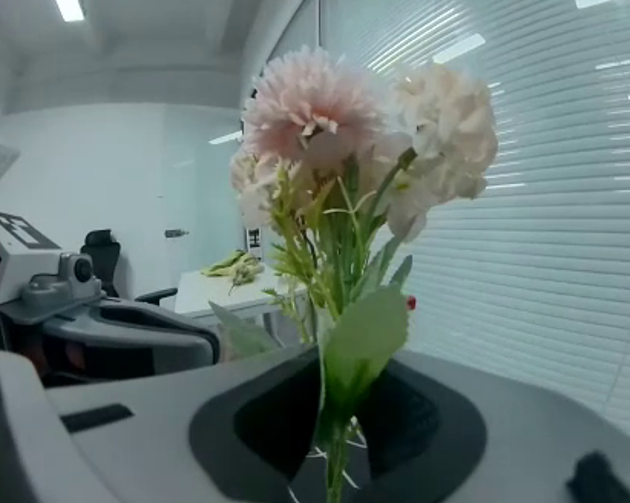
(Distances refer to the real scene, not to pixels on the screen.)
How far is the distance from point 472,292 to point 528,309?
0.125 m

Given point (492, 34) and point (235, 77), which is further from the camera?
point (235, 77)

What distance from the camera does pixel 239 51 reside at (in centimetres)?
249.8

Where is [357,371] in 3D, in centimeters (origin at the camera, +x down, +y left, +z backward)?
(3.7, -1.2, -6.5)

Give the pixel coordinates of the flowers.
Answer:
[347,129]

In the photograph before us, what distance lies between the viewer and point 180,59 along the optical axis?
2155mm

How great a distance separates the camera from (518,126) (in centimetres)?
29.4

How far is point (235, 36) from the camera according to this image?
2.177 meters

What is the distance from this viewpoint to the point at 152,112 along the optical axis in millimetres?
2105

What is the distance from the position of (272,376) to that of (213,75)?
351.9cm

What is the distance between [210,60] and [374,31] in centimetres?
297.5

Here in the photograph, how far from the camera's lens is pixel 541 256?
0.303m

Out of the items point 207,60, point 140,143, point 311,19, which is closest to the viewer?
point 311,19

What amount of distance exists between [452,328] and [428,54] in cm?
70.6

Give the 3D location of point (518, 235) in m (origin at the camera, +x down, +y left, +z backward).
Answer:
(-0.022, -0.385, -0.339)

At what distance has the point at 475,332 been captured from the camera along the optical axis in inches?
17.41

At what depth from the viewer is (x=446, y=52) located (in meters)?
0.376

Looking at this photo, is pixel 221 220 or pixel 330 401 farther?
pixel 221 220
